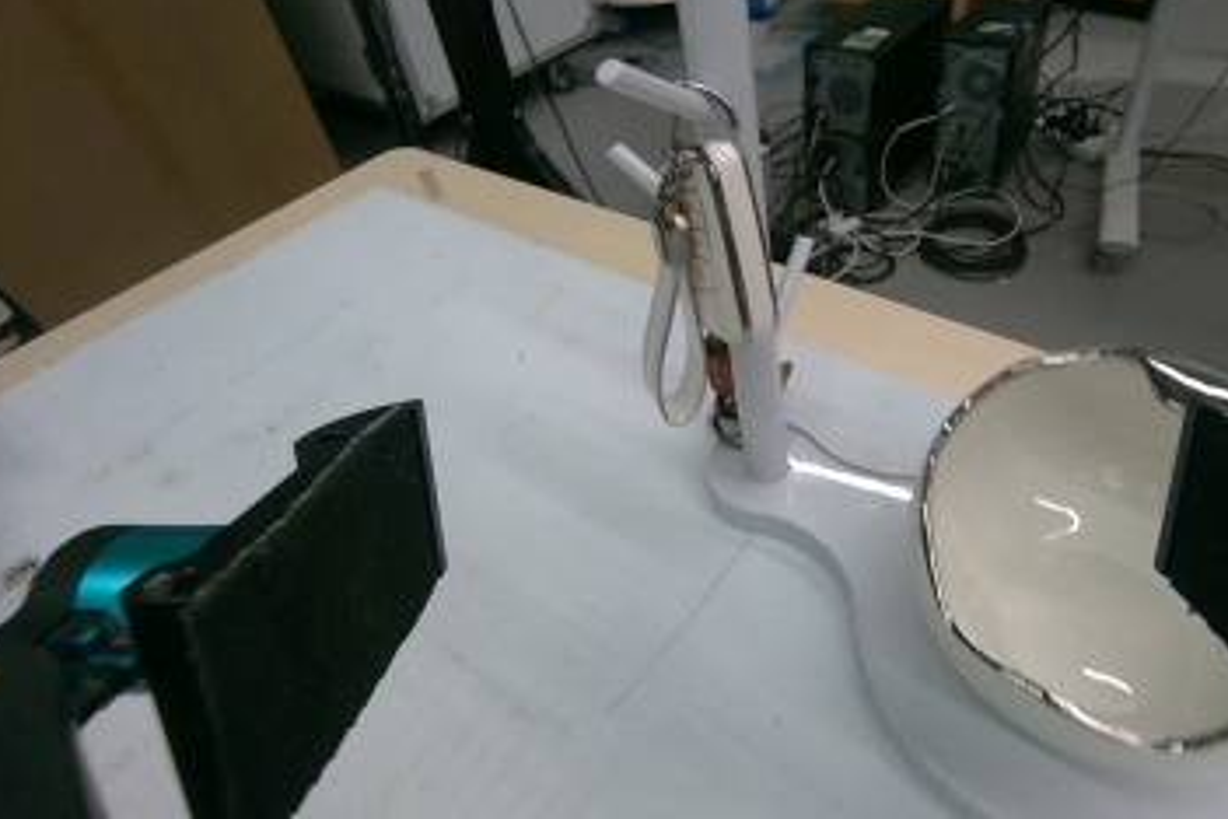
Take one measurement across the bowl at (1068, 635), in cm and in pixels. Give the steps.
Actual span ≈ 12.6 cm
Opposite edges: (1092, 350), (1128, 769)
Span in pixels = sqrt((1128 - 1092)^2 + (769 - 350)^2) = 421 px
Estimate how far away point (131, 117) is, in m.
1.600
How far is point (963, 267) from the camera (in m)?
1.513
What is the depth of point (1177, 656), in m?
0.250
